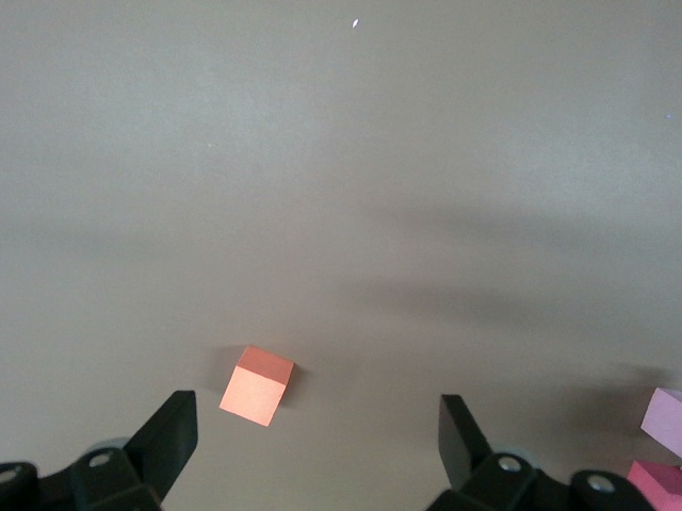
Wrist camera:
Prompt: Identify the one closer to the camera: point <392, 442> or point <304, 89>. Tell me briefly.
Response: Between point <392, 442> and point <304, 89>, the one that comes first in depth is point <304, 89>.

Prompt: Camera distance of point <81, 28>? Tell me briefly.
Response: Point <81, 28> lies at roughly 44.4 cm from the camera.

Prompt: Could you estimate how far point <464, 463> is from the camera? Tell me briefly.
Response: Relative to the camera, point <464, 463> sits at a depth of 11.9 cm.

